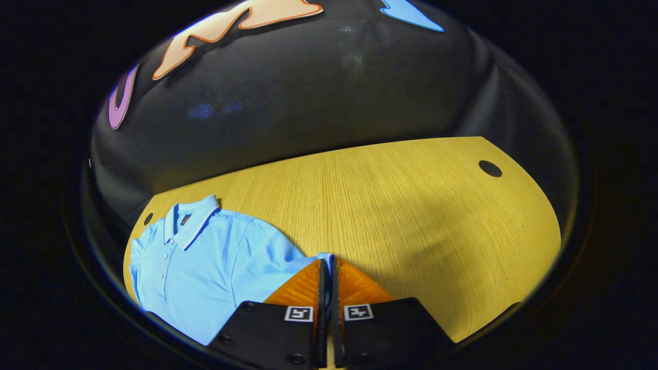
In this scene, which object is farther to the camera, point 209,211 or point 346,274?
point 209,211

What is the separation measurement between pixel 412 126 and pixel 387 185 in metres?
0.196

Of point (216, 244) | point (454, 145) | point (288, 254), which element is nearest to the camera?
point (288, 254)

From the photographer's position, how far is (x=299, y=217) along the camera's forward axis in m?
0.191

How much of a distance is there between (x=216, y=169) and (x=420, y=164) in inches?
15.70

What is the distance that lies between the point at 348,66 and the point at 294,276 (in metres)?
0.322

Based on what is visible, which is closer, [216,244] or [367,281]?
[367,281]

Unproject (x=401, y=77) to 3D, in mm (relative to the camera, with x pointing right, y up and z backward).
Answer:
(130, 230, -211)

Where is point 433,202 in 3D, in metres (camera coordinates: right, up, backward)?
(0.120, -0.017, -0.162)

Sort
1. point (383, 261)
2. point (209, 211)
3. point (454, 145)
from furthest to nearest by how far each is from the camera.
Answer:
1. point (454, 145)
2. point (209, 211)
3. point (383, 261)

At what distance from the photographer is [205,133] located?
23.8cm

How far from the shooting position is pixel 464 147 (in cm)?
23.2

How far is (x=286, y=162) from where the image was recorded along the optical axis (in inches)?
11.36

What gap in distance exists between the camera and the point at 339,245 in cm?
15.4

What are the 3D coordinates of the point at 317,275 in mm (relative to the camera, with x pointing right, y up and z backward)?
(-9, -73, -108)

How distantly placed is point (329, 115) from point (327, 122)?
0.63 inches

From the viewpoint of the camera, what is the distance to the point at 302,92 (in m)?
0.224

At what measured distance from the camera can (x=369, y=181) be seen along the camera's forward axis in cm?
20.9

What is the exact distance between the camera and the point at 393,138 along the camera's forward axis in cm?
30.4

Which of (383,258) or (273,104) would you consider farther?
(273,104)

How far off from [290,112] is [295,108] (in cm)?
1.1

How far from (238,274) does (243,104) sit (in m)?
0.291

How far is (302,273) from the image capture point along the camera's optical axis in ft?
0.366
